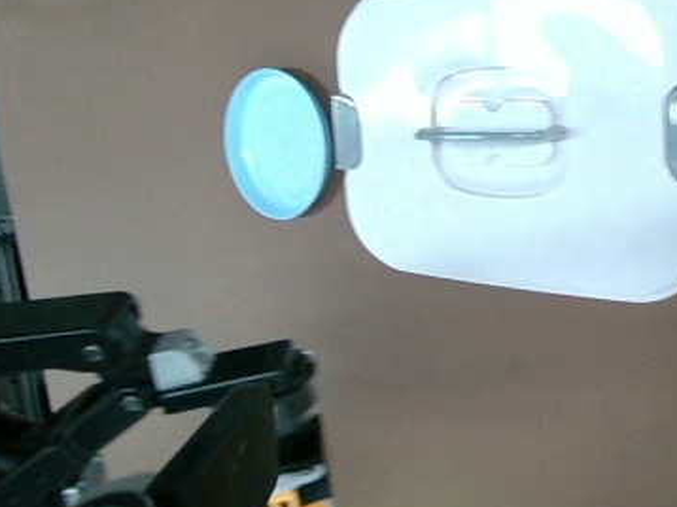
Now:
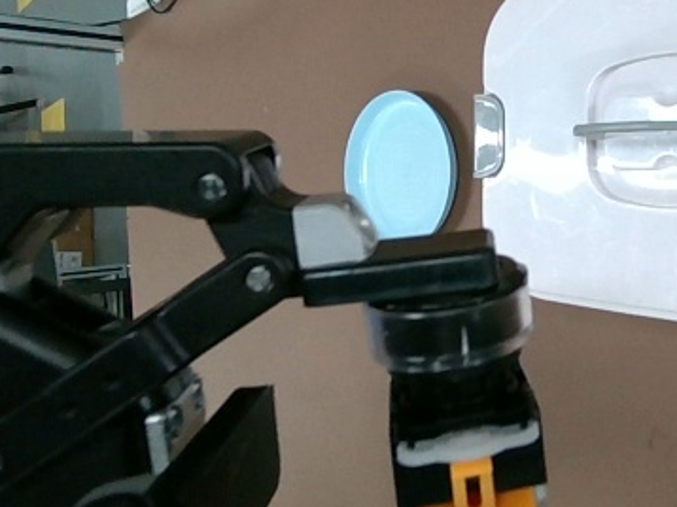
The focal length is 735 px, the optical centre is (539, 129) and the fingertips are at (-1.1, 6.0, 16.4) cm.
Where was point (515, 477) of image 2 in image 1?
[313, 496]
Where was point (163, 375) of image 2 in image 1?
[74, 468]
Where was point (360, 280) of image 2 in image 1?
[200, 394]
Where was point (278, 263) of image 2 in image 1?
[142, 392]
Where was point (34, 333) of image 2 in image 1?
out of view
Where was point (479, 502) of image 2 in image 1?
out of view
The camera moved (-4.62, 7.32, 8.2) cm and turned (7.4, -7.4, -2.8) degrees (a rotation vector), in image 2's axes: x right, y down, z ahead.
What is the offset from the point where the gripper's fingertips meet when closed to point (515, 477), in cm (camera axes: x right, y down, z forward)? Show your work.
Same point in image 1: (313, 496)
Lens distortion: small
With the camera's turn undone = (313, 496) rotated by (-7.4, 7.4, 2.8) degrees = (380, 598)
Shift in x = 380 - 515 = -135 px
Pixels from centre = 380 - 539 = -159 px
Depth = (focal length * move right - pixels from centre * move ahead) / shift = (735 * (-4.62) - (-159) * 8.2) / (-135) = (-3395.7 - (-1303.8)) / (-135) = -2091.9 / (-135) = 15.5 cm
Right of the camera = (x - centre x) * depth / focal length = (515 - 539) * 15.5 / 735 = -0.5 cm
Down from the camera = (y - centre y) * depth / focal length = (477 - 129) * 15.5 / 735 = 7.3 cm
From the fingertips = (right, down, depth) - fingertips = (-0.5, 7.3, 15.5) - (-1.1, 6.0, 16.4) = (0.6, 1.3, -0.9) cm
Between the fingers? maybe
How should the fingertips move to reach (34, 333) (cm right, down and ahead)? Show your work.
Same point in image 1: out of view, so can't triangulate
Estimated depth ≈ 15.4 cm
Right of the camera = (x - centre x) * depth / focal length = (34 - 539) * 15.4 / 735 = -10.6 cm
Down from the camera = (y - centre y) * depth / focal length = (333 - 129) * 15.4 / 735 = 4.3 cm
From the fingertips = (right, down, depth) - fingertips = (-10.6, 4.3, 15.4) - (-1.1, 6.0, 16.4) = (-9.5, -1.7, -1.0) cm
Between the fingers? no
